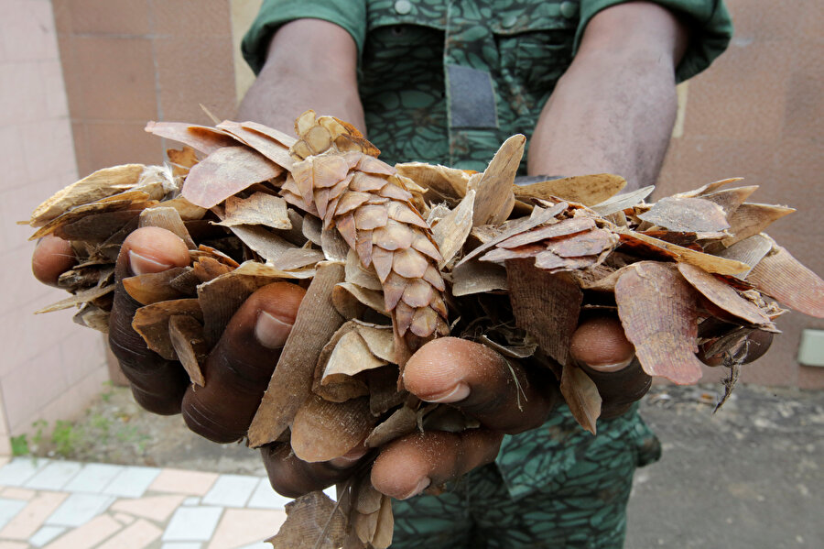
Operator: Am I right that the overlapping scale cluster is wider than 4.8 centimeters?
Robot: No.
Operator: What's the depth to the overlapping scale cluster (centimeters)? Leave out the unit.
Robot: 36.6
